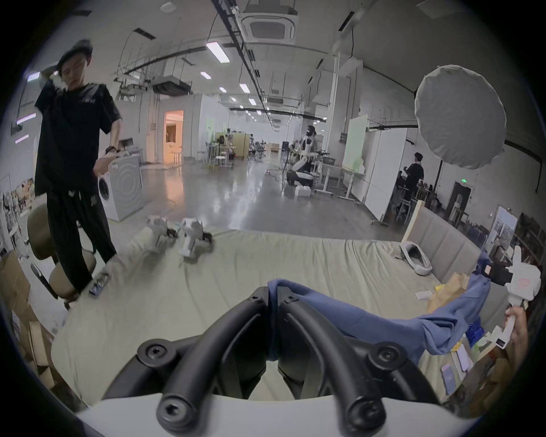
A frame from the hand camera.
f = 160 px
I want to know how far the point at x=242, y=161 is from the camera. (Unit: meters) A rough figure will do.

approximately 6.43 meters

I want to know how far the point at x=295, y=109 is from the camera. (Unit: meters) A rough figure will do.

approximately 6.11 meters

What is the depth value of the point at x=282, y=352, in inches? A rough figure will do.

approximately 3 inches

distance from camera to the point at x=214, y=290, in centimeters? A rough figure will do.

approximately 58 centimeters

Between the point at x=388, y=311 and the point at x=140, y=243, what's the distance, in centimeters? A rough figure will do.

approximately 133 centimeters

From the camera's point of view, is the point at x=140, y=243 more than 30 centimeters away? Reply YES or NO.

YES

